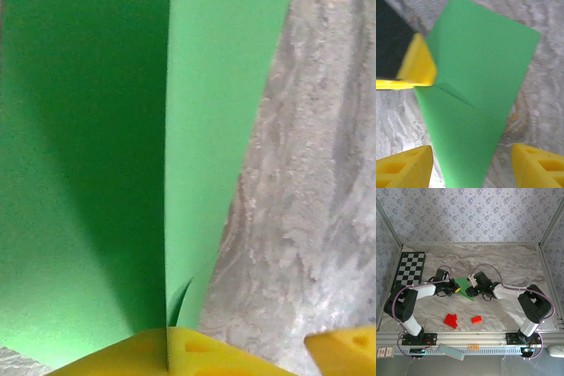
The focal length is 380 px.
Input: Tell me the up/down offset of the paper at (97, 167) relative to the end effector's line of sight in the wrist image. Answer in a sentence.
Output: Go 39mm up.
Input: Does the end effector need a leftward or rightward shift to align with the paper at (97, 167)? Tell me briefly.
Output: My answer: left.
Input: how far away is the paper at (97, 167) from the camera in this shot
Tell me briefly.
Output: 96mm or so.
